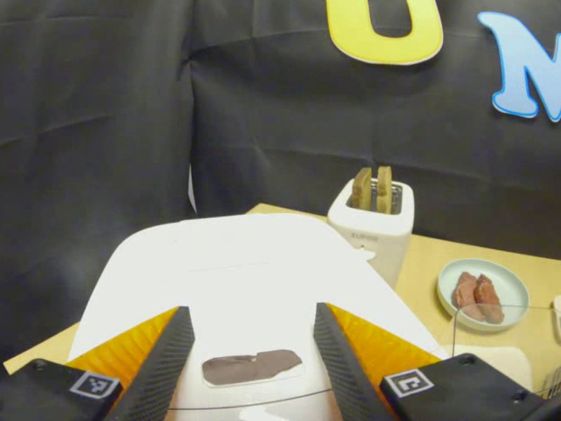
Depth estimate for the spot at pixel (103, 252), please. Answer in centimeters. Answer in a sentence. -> The estimated depth of the spot at pixel (103, 252) from the camera is 74.5 cm.
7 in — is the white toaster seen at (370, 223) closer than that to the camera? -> no
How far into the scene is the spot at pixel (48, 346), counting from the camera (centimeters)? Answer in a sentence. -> The range from the camera to the spot at pixel (48, 346) is 27.6 cm.
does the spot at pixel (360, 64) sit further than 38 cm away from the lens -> yes
